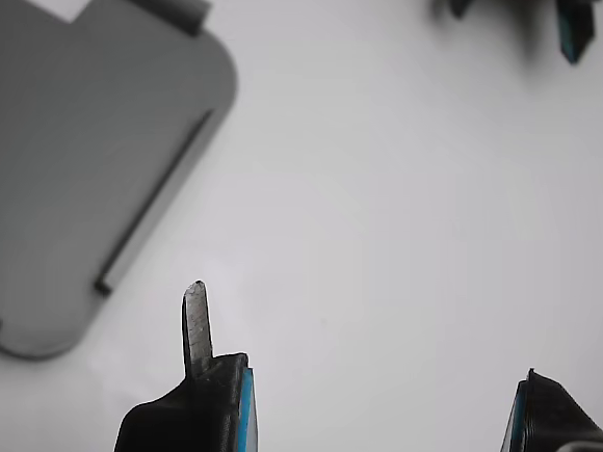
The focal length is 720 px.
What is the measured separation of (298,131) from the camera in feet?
1.244

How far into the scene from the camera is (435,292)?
1.263 ft

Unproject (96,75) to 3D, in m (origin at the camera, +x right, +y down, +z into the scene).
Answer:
(-0.091, -0.067, 0.299)

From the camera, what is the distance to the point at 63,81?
29.5cm

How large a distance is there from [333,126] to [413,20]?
0.098m

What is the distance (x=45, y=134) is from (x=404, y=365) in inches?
8.49

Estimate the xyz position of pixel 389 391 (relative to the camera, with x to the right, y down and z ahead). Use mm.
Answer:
(45, 86, 363)

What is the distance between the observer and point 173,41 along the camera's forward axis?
31.2 cm

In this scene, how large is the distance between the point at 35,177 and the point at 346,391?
0.609ft

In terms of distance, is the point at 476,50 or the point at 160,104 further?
the point at 476,50

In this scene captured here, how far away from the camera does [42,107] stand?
290 millimetres

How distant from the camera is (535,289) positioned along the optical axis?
0.409m

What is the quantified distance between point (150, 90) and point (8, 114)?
65 millimetres

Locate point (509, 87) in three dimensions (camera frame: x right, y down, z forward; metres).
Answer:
(0.134, -0.090, 0.438)

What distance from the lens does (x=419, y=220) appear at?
15.42 inches

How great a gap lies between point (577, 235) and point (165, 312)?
26.2 cm

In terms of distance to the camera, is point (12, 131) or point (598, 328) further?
point (598, 328)

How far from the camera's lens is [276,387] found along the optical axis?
13.53 inches

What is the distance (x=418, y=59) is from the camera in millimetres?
418

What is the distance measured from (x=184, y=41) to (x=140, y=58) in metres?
0.022

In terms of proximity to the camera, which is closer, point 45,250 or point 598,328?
point 45,250
